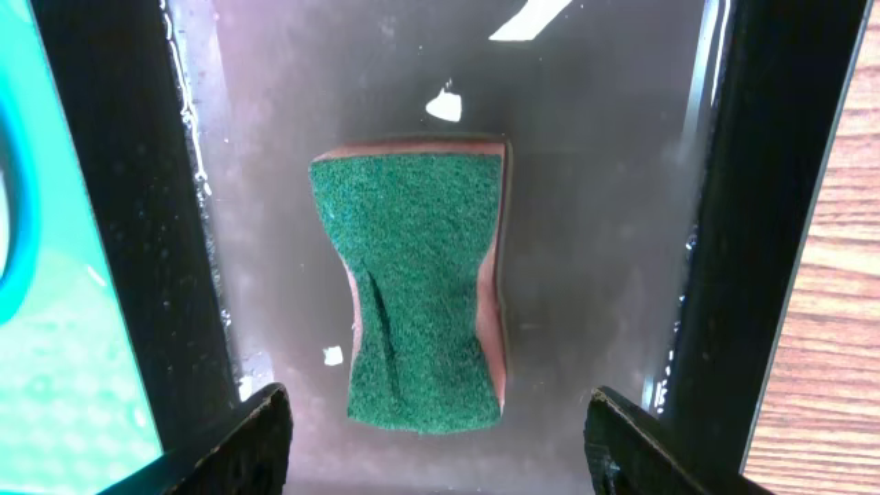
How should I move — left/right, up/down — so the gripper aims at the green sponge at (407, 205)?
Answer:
That's 8 millimetres to the left and 31 millimetres up.
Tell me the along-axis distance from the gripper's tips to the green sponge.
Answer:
Approx. 42 millimetres.
